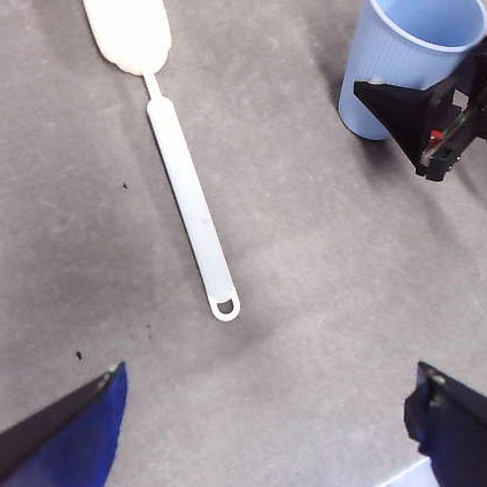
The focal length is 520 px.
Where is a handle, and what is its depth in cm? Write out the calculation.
Pixel: (222, 295)
Endpoints: (155, 93), (230, 320)
Span in the image = √((230 − 155)² + (320 − 93)²) = 239 px
Real span ≈ 17.5 cm
Distance from the camera = focal length × real span / span in the image = 520 × 17.5 / 239 = 38.1 cm
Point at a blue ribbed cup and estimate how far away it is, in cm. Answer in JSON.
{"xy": [411, 43], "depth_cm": 32.7}
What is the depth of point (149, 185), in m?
0.372
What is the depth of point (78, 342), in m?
0.321
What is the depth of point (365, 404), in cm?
35.2
